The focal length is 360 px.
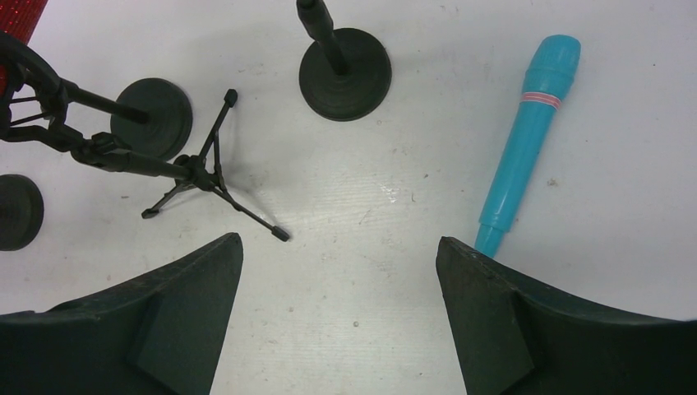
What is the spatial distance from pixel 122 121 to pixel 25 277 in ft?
0.890

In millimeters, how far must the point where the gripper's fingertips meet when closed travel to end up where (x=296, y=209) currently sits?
285

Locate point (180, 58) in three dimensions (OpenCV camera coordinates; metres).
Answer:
(-0.222, -0.186, 0.474)

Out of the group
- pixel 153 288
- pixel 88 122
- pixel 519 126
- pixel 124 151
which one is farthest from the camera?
pixel 88 122

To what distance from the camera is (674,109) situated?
356 mm

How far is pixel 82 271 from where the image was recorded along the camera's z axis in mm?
484

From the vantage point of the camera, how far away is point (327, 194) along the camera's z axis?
423mm

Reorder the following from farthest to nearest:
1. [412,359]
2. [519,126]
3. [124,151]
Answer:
[412,359] → [519,126] → [124,151]

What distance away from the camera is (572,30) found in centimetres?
38.1

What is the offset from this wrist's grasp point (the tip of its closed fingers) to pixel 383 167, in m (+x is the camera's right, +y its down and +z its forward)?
(0.046, -0.052, 0.262)

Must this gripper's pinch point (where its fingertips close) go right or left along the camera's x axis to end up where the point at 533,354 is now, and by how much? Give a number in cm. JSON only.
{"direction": "right", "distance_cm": 4.2}

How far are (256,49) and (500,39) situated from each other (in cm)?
29.2

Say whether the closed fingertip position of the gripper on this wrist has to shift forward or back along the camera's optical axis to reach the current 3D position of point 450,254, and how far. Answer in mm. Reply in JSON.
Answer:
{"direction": "back", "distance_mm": 19}

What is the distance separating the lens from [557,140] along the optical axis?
1.235ft

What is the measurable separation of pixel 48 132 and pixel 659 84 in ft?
1.773

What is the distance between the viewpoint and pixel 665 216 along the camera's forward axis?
35.2 cm

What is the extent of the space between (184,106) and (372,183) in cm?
26.2

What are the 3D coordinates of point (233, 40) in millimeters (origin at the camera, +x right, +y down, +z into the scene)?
(-145, -202, 460)

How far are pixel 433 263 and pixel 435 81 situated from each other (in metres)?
0.205

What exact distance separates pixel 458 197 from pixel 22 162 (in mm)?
611

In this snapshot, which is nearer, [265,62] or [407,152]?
[407,152]

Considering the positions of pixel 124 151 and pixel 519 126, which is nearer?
pixel 124 151

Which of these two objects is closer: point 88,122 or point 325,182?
point 325,182

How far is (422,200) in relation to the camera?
0.401m

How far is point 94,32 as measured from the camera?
1.655 feet

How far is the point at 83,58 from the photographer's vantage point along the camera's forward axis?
1.657 feet

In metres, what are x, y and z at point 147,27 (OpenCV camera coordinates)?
(-0.274, -0.234, 0.487)
